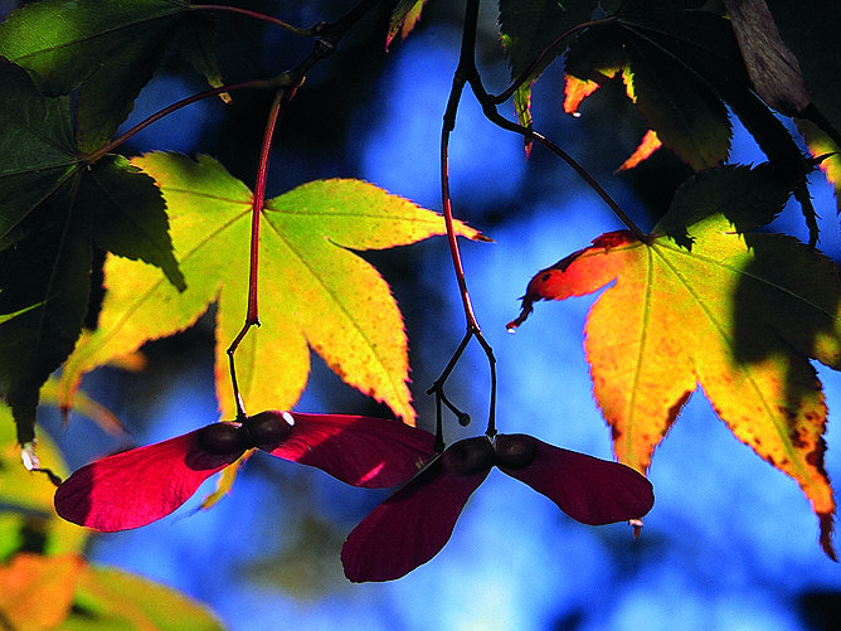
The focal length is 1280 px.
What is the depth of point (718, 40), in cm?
14.3
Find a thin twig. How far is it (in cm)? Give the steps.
Location: (256, 243)
Edge pixels: (236, 417), (278, 90)
Span in pixels = sqrt((278 - 236)^2 + (417 - 90)^2) = 330 px
Actual span: about 3.8 cm
Depth = focal length * actual span / span in pixels = 1280 * 3.8 / 330 = 14.7 cm
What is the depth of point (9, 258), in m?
0.149
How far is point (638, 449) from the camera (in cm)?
15.9
